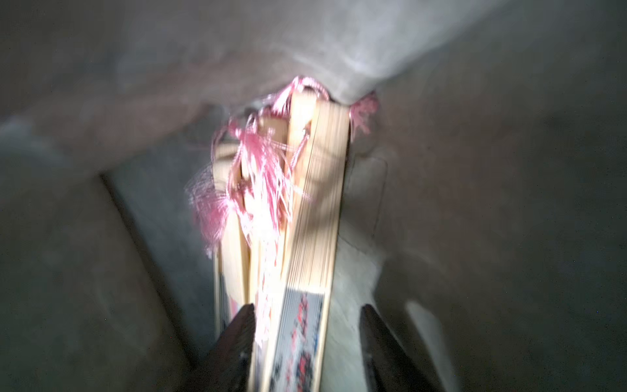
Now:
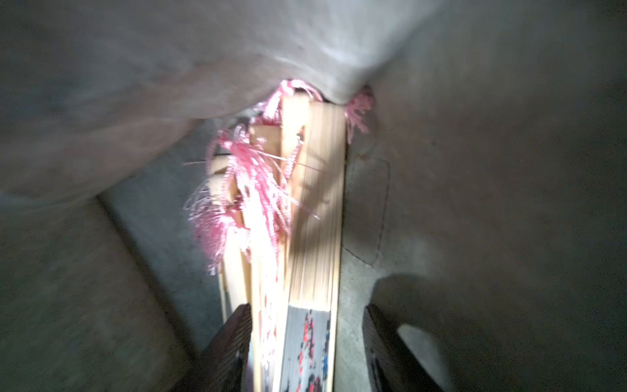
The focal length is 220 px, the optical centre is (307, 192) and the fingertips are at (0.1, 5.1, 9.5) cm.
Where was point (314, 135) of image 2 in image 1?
[320, 131]
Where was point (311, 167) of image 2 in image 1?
[314, 161]
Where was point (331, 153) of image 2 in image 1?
[335, 149]
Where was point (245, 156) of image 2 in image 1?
[255, 144]
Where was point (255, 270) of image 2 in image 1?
[254, 254]
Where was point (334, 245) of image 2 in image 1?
[331, 234]
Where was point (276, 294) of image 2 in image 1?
[273, 277]
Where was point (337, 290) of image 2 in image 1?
[331, 275]
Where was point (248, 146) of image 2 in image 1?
[256, 135]
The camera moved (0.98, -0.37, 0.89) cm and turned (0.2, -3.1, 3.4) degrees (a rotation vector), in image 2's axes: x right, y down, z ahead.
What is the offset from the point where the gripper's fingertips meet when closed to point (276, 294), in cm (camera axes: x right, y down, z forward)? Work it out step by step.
Match in image 1: (273, 277)
Lens distortion: small
Corrected for the turn = (273, 277) rotated by (-0.2, 3.1, -3.4) degrees = (290, 279)
Parallax in y = 279 - 294 = -15 px
Pixels from centre = 279 - 192 = 87 px
Depth = (focal length * move down - pixels from centre * move ahead) / parallax = (220 * (-0.37) - 87 * 0.89) / (-15) = (-81.4 - 77.43) / (-15) = -158.83 / (-15) = 10.6 cm
Right of the camera ≈ -1.5 cm
Down from the camera ≈ 4.6 cm
Offset = (right, down, depth) - fingertips = (-1.5, 4.6, 10.6) - (0.1, 5.1, 9.5) = (-1.6, -0.5, 1.1) cm
Is that point where the fingertips would close? maybe
